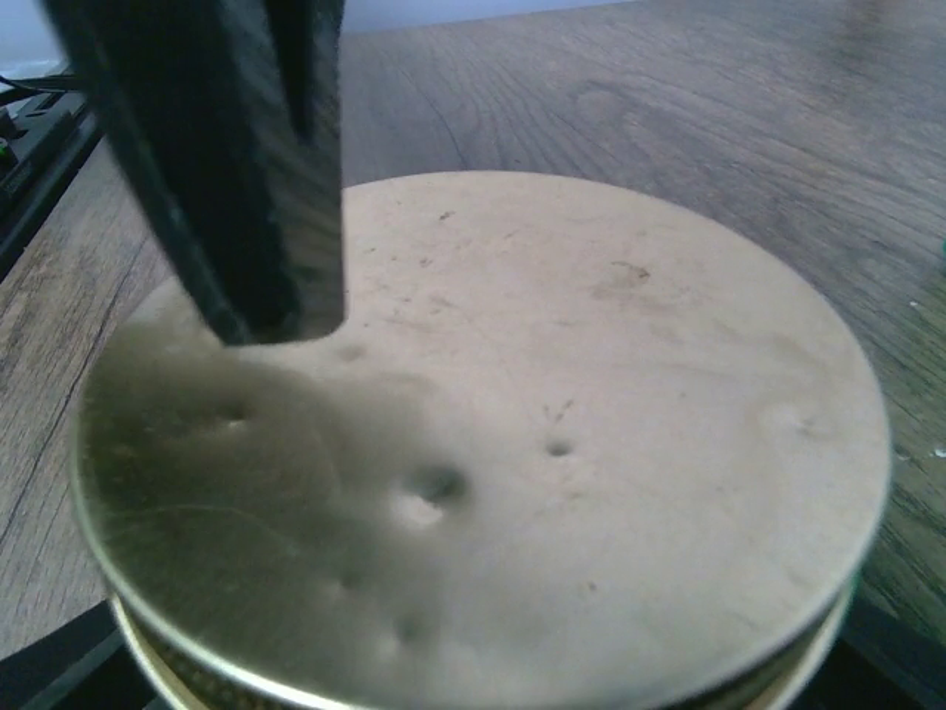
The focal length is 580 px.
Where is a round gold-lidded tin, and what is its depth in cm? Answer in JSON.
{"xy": [577, 469], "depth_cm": 5.4}
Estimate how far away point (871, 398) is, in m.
0.059
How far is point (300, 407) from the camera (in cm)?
6.0
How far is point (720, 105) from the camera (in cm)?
30.1
